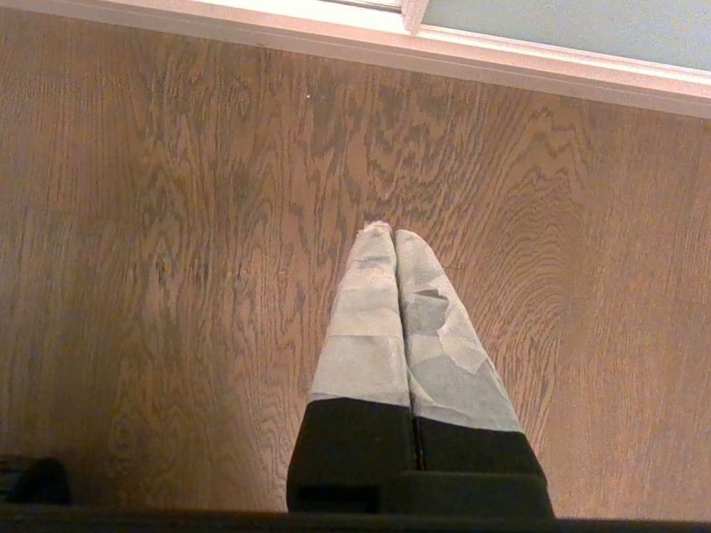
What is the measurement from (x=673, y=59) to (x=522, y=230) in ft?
0.706

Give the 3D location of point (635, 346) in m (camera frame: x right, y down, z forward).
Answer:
(0.338, 0.096, 0.579)

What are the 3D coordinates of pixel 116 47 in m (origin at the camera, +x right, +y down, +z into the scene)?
(-0.266, -0.244, 0.523)

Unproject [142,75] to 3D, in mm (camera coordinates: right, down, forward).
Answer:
(-238, -214, 527)

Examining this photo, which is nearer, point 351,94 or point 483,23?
point 483,23

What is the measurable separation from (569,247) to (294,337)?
339mm

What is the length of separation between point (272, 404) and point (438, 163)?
33.9 centimetres

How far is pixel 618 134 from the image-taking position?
55.9cm

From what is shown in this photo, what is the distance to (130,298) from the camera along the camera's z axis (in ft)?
1.776

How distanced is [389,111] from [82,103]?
0.344 m

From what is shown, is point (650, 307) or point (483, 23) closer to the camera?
point (483, 23)

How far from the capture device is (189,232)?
540 mm

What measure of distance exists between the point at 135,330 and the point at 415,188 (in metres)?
0.361

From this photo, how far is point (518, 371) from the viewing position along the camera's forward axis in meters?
0.573

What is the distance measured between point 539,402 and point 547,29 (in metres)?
0.407

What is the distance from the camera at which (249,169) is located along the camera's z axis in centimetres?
53.9

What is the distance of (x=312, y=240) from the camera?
1.798 feet

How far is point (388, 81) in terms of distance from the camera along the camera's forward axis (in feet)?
1.773

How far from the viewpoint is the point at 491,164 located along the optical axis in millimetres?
553

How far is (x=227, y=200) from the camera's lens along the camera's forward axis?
0.540 meters

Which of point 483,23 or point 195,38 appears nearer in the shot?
point 483,23
